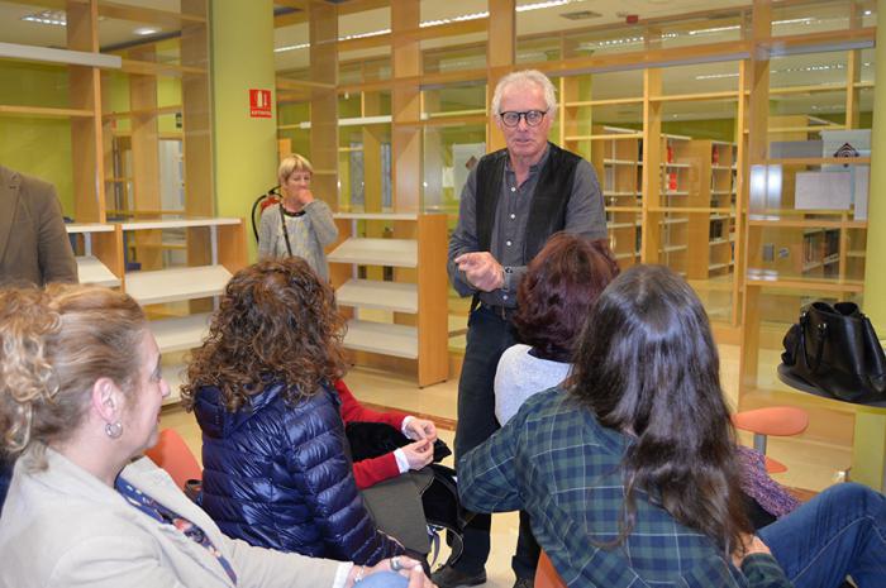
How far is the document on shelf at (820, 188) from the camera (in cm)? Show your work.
Edge pixels: (794, 190), (852, 190)
Actual size ~ 32.9 cm
Size in pixels = 852 - 794 = 58 px
Focal length ~ 780 px
Distance from the camera = focal length * actual size / size in pixels = 780 * 32.9 / 58 = 442.4 cm
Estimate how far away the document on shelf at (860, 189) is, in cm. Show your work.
Edge pixels: (862, 165), (860, 221)
Actual size ~ 30.1 cm
Size in pixels = sqrt((862 - 860)**2 + (221 - 165)**2) = 56 px
Distance from the camera = focal length * actual size / size in pixels = 780 * 30.1 / 56 = 419.2 cm
